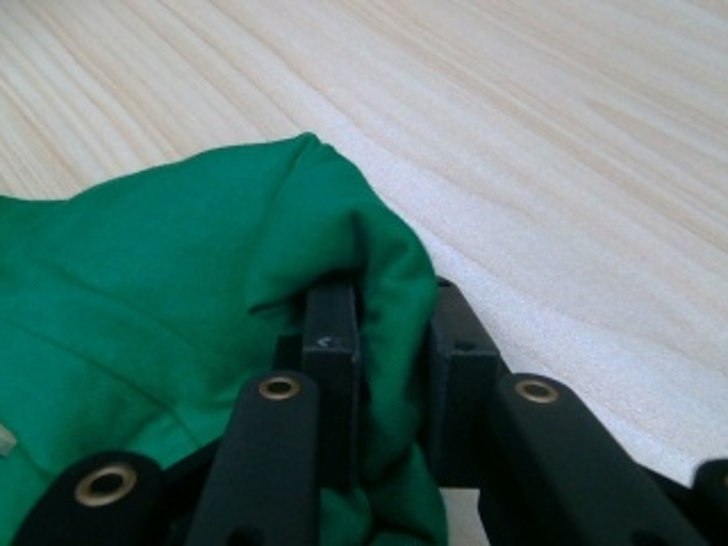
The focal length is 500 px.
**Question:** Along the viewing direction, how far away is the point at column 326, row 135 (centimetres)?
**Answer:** approx. 15.9 centimetres

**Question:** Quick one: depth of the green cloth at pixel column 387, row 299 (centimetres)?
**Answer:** approx. 8.9 centimetres

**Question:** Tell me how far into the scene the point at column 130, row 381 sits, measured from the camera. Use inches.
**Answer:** approx. 3.9 inches

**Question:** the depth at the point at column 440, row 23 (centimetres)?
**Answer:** approx. 17.9 centimetres

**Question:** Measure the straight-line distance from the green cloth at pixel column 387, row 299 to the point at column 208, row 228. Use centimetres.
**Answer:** approx. 5.8 centimetres

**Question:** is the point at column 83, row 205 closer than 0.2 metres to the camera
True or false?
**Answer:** true

